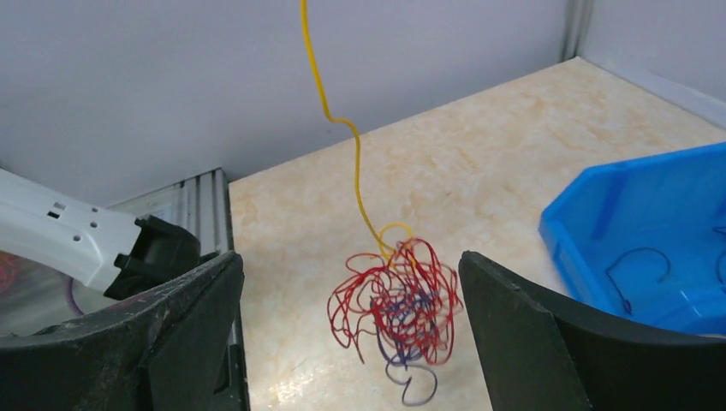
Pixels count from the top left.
Input: how far past pixel (x=645, y=166) is pixel (x=599, y=161), depth-wise
Tell me briefly.
Output: 16.2 cm.
Input: Is distance camera to pixel (x=207, y=30) smaller than 30 cm?
Output: no
Input: what is distance of pixel (x=193, y=338) to the camera
Tell me briefly.
Output: Maybe 10.3 cm.
Input: Tell me how far into the scene pixel (x=393, y=256) sits, measured from the camera. Tell me briefly.
Output: About 47.6 cm.
Input: What's the depth of pixel (x=131, y=281) in this frame? Tell me briefly.
Output: 34.3 cm or so.
Input: What depth would a depth sensor at the camera report for pixel (x=367, y=82)? Answer in a sentence.
Output: It's roughly 66.6 cm from the lens.
